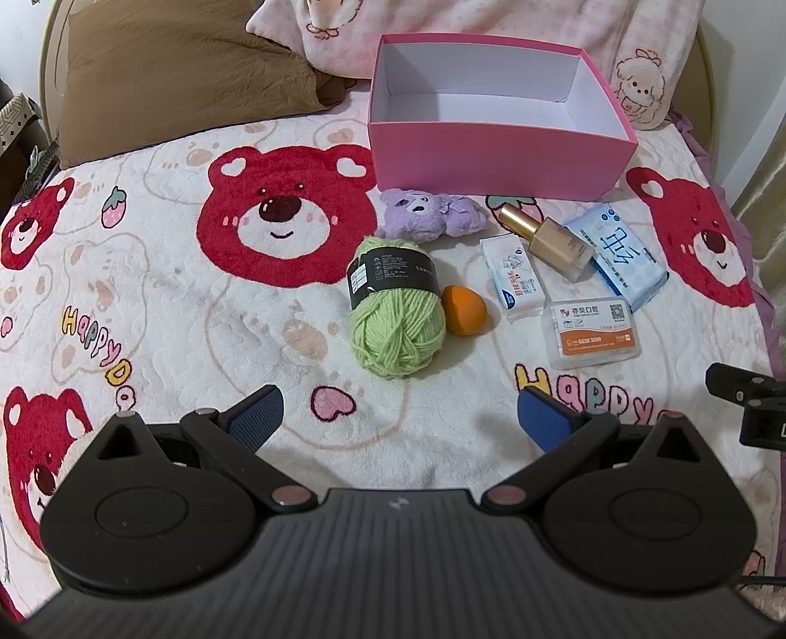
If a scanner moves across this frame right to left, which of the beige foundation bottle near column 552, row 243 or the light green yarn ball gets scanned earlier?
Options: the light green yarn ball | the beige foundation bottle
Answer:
the beige foundation bottle
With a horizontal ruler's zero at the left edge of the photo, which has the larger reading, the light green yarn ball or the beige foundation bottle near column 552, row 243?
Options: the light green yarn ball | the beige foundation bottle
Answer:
the beige foundation bottle
